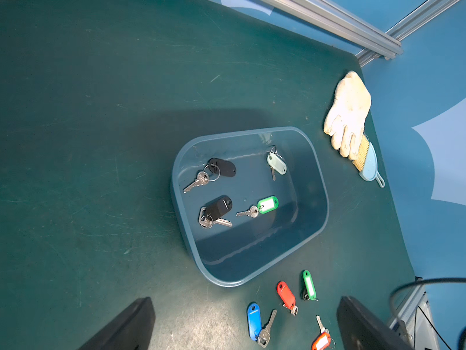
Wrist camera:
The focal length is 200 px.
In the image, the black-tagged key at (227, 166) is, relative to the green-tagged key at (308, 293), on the left.
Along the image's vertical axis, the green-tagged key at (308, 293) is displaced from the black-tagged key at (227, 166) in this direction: down.
